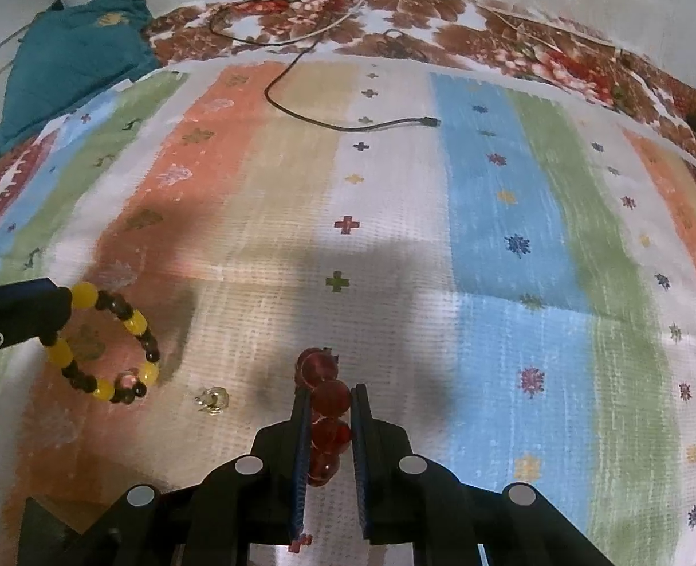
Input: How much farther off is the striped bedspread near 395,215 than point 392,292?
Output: 43 mm
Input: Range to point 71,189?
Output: 331 mm
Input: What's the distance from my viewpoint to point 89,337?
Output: 225 mm
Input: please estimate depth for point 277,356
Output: 223 mm
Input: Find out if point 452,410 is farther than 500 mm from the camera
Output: no
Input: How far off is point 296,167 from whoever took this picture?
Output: 324 mm
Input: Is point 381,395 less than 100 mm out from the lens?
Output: no
